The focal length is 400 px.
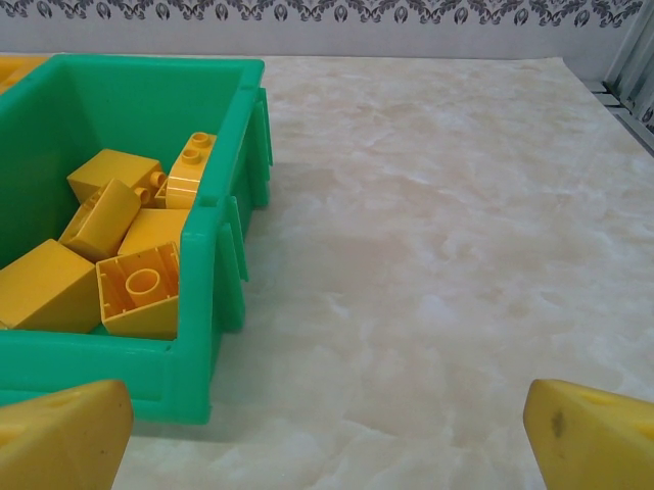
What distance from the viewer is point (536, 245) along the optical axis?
23.6cm

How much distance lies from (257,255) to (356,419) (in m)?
0.105

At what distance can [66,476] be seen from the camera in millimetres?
72

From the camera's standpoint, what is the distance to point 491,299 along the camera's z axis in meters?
0.208

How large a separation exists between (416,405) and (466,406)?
0.021 metres

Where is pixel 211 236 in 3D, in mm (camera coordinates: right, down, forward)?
(-38, -4, 130)

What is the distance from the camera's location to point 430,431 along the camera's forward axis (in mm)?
162

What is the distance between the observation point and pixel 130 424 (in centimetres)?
9.4

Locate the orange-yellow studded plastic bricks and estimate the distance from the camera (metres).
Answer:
(46, 291), 0.164 metres

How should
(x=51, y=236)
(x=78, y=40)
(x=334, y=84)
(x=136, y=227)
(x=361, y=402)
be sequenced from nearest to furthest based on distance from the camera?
(x=361, y=402), (x=136, y=227), (x=51, y=236), (x=334, y=84), (x=78, y=40)

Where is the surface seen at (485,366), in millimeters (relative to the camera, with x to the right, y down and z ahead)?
(72, 54, 182)

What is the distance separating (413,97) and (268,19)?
17.2 centimetres

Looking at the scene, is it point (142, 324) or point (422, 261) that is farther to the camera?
point (422, 261)

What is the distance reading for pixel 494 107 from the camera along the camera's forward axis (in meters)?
0.352

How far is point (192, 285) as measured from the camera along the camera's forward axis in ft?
0.429

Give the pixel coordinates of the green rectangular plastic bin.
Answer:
(220, 256)

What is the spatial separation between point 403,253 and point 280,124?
166 mm

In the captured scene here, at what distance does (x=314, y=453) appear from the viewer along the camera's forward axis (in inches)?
6.14

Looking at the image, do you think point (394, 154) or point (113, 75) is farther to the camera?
point (394, 154)
